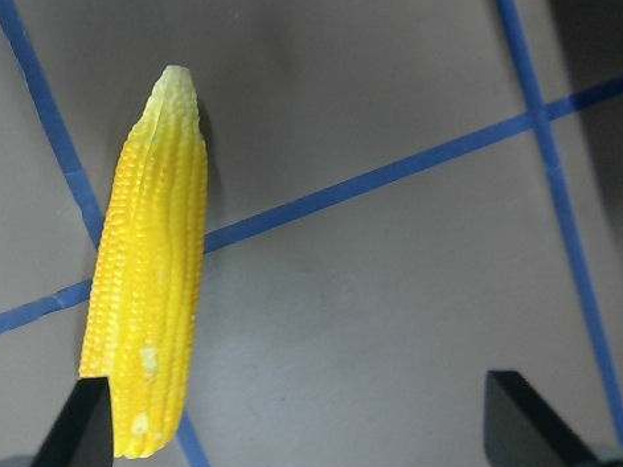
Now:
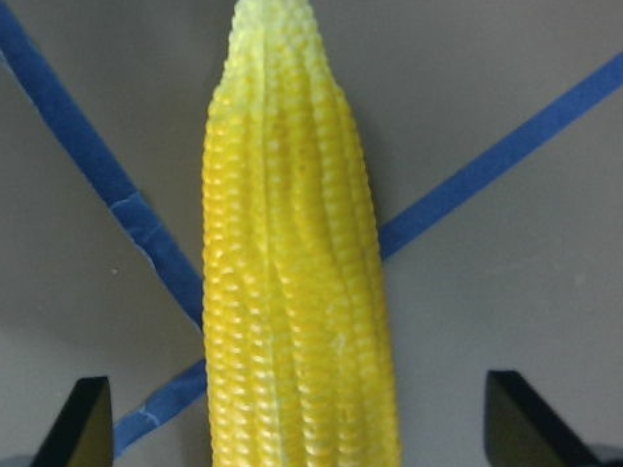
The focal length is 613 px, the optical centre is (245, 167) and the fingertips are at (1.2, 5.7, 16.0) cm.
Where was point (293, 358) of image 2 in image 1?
[134, 277]
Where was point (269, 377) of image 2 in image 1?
[119, 284]
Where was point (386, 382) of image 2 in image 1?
[185, 307]
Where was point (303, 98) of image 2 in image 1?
[174, 143]
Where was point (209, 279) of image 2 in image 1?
[104, 227]
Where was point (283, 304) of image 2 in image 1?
[135, 247]
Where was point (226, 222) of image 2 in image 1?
[119, 198]
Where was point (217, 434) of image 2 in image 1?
[89, 312]
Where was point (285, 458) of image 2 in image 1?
[117, 329]
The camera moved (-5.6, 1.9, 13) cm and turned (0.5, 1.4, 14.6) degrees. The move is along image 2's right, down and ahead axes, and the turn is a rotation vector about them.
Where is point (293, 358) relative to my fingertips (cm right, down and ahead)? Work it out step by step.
In image 1: (134, 277)
Lens distortion: small
Without the rotation = (134, 277) rotated by (-0.5, -1.4, -14.6) degrees = (151, 309)
Parallax in x = 151 - 293 = -142 px
Pixels from centre = 151 - 245 = -94 px
Depth = (focal length * move right - pixels from centre * move ahead) / parallax = (613 * (-5.6) - (-94) * 13) / (-142) = (-3432.8 - (-1222)) / (-142) = -2210.8 / (-142) = 15.6 cm
Right of the camera = (x - centre x) * depth / focal length = (293 - 245) * 15.6 / 613 = 1.2 cm
Down from the camera = (y - centre y) * depth / focal length = (358 - 167) * 15.6 / 613 = 4.9 cm
From the fingertips = (right, down, depth) - fingertips = (1.2, 4.9, 15.6) - (1.2, 5.7, 16.0) = (0.0, -0.8, -0.4) cm
If I closed now, would that point be between the fingertips? yes
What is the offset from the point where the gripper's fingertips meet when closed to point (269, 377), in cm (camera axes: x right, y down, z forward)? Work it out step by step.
In image 1: (119, 284)
Lens distortion: small
Without the rotation = (119, 284) rotated by (-0.5, -1.4, -14.6) degrees = (138, 320)
Parallax in x = 138 - 269 = -131 px
Pixels from centre = 138 - 245 = -107 px
Depth = (focal length * move right - pixels from centre * move ahead) / parallax = (613 * (-5.6) - (-107) * 13) / (-131) = (-3432.8 - (-1391)) / (-131) = -2041.8 / (-131) = 15.6 cm
Right of the camera = (x - centre x) * depth / focal length = (269 - 245) * 15.6 / 613 = 0.6 cm
Down from the camera = (y - centre y) * depth / focal length = (377 - 167) * 15.6 / 613 = 5.3 cm
From the fingertips = (right, down, depth) - fingertips = (0.6, 5.3, 15.6) - (1.2, 5.7, 16.0) = (-0.6, -0.4, -0.4) cm
If I closed now, would that point be between the fingertips? yes
